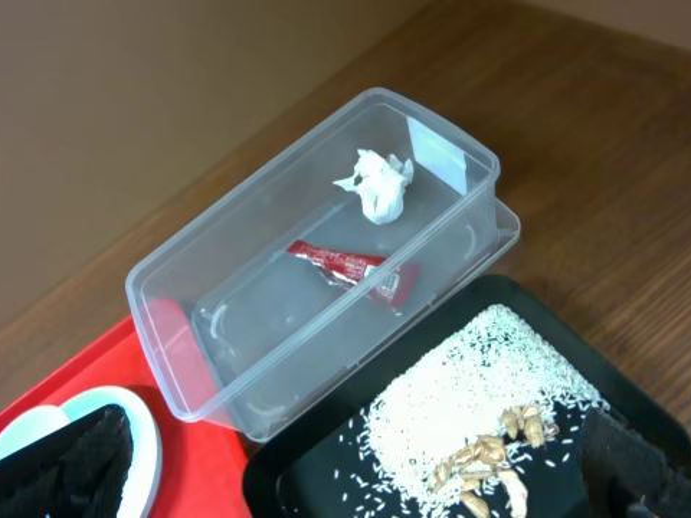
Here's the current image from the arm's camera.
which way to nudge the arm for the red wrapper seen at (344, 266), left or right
left
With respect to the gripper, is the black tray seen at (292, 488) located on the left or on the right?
left
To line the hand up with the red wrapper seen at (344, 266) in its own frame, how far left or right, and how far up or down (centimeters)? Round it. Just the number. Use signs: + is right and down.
-1, 13
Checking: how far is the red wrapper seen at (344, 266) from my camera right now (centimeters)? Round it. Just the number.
46
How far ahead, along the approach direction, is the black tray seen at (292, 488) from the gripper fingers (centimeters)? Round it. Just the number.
19
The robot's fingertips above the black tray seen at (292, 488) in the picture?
yes
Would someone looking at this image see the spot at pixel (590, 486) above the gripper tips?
no
